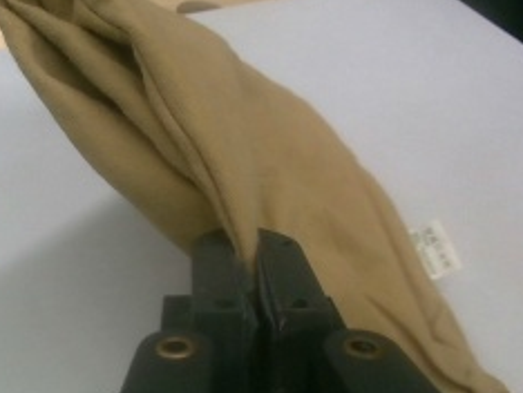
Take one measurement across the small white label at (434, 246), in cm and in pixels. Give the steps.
Physical size ≈ 2.8 cm
Opposite edges: (424, 226), (448, 274)
Apparent size = √((448 - 424)² + (274 - 226)²) = 54 px
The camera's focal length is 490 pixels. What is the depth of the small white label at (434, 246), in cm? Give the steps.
Depth = focal length · physical size / apparent size = 490 · 2.8 / 54 = 25.4 cm
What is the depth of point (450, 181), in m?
0.285
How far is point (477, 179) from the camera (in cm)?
29.2
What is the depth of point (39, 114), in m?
0.235
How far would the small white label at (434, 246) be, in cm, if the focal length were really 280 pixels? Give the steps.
Depth = focal length · physical size / apparent size = 280 · 2.8 / 54 = 14.5 cm
